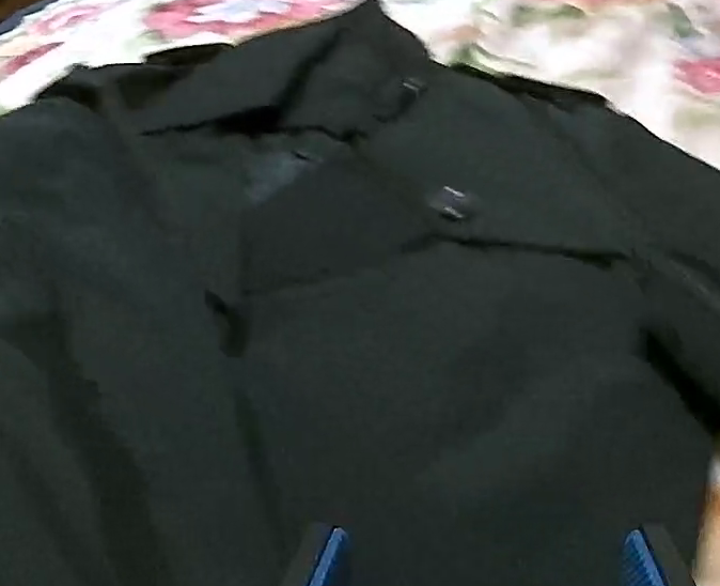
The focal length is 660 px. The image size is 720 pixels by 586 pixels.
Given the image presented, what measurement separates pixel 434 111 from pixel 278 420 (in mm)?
220

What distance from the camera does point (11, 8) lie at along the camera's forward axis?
4.124 ft

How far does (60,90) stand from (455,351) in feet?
1.011

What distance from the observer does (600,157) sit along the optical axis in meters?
0.313

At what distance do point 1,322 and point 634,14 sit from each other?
0.553 meters

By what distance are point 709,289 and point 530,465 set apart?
0.301 feet

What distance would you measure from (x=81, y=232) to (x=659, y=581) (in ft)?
0.881

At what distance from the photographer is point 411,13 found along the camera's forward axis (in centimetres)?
57.4

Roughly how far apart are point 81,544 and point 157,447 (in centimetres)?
4.0

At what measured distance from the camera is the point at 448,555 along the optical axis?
0.540 ft

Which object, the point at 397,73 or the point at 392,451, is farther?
the point at 397,73

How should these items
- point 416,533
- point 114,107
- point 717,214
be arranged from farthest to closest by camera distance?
point 114,107
point 717,214
point 416,533

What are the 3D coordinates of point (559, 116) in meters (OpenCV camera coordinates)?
(0.105, -0.098, 0.351)

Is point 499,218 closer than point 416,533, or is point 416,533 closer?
point 416,533

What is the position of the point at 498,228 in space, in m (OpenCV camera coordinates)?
(0.056, -0.027, 0.275)

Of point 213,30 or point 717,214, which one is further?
point 213,30

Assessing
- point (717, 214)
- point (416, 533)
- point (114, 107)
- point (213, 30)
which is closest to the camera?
point (416, 533)

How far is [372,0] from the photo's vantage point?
0.478 meters

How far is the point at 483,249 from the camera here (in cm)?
26.5

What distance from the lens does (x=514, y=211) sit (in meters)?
0.283

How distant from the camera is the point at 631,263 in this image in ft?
0.789

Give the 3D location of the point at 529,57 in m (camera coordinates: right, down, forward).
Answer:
(0.116, -0.172, 0.462)

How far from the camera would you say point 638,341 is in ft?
0.695
